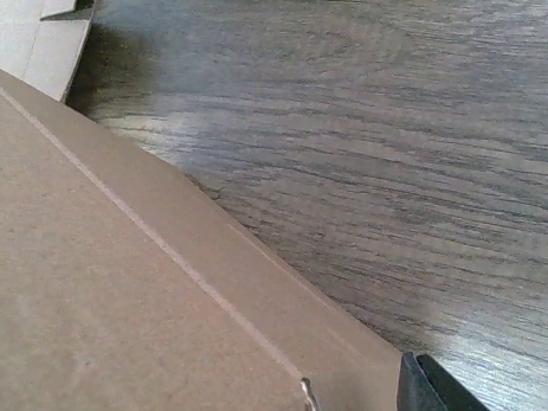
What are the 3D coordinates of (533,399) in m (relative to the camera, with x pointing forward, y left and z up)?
(0.170, -0.101, -0.076)

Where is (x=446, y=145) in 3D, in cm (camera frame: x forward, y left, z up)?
(20.7, -8.0, 2.8)

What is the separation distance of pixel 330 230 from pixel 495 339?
0.089 metres

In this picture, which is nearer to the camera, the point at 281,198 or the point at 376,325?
the point at 376,325

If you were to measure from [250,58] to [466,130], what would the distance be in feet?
0.447

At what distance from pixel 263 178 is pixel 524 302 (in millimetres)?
143

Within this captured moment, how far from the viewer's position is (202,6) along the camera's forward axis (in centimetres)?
30.7

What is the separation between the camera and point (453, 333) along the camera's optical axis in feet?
0.623

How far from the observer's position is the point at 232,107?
27.7cm

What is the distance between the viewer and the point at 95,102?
0.343m

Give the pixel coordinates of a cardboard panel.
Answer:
[115, 321]

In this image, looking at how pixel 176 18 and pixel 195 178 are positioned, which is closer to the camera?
pixel 195 178

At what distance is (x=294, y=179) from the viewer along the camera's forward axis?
0.806 ft

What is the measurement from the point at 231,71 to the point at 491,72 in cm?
14.9

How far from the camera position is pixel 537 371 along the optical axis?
17.1 centimetres

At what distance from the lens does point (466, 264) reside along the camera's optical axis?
0.193 meters

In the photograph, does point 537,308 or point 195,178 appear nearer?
point 537,308

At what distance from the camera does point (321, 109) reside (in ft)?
0.806
